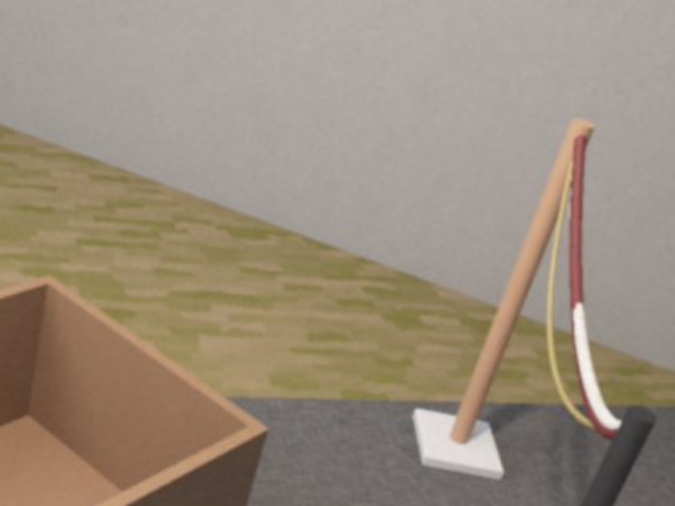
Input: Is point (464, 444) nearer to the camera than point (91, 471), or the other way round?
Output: Point (91, 471).
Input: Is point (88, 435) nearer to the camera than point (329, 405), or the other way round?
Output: Point (88, 435).
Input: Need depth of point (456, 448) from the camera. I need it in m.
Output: 1.28 m.
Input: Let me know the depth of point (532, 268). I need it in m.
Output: 1.19 m.
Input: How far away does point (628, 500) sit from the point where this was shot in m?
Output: 1.30 m.
